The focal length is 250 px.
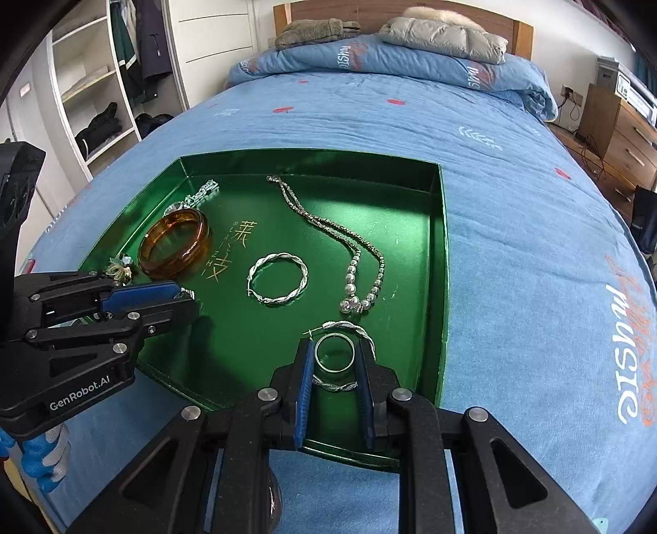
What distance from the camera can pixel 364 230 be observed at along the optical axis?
0.188 meters

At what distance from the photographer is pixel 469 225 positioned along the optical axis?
0.195 meters

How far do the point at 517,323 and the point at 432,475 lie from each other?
141mm

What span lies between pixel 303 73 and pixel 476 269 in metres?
1.189

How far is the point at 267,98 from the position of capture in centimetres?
53.8

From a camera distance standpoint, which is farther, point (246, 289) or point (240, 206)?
point (240, 206)

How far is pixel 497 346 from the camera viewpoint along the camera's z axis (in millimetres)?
130

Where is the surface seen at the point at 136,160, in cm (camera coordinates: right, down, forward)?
(-46.0, -27.8, 40.2)

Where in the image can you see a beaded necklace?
(329, 230)

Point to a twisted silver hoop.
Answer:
(277,284)

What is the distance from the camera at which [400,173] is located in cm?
20.7

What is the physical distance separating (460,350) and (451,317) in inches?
0.88

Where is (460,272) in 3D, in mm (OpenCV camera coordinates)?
(90, -6, 165)

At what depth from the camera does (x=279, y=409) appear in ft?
0.235

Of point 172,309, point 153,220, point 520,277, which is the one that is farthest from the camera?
point 153,220

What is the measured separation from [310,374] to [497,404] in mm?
108

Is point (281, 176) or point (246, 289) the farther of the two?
point (281, 176)

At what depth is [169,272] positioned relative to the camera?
0.552ft

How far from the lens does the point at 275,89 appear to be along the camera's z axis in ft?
2.065
